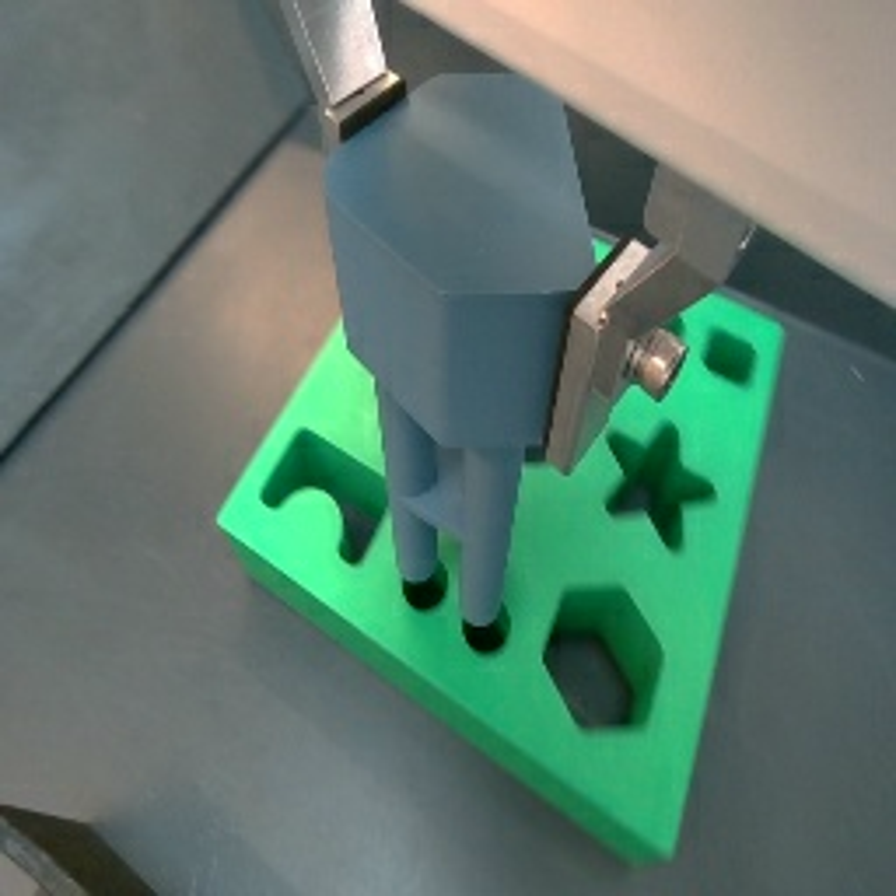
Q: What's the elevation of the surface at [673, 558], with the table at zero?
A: 4.9 cm
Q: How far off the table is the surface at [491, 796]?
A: 0.0 cm
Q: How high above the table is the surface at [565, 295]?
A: 19.8 cm
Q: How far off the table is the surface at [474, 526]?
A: 11.8 cm
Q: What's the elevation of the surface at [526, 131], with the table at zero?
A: 19.7 cm
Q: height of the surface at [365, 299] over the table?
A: 18.0 cm
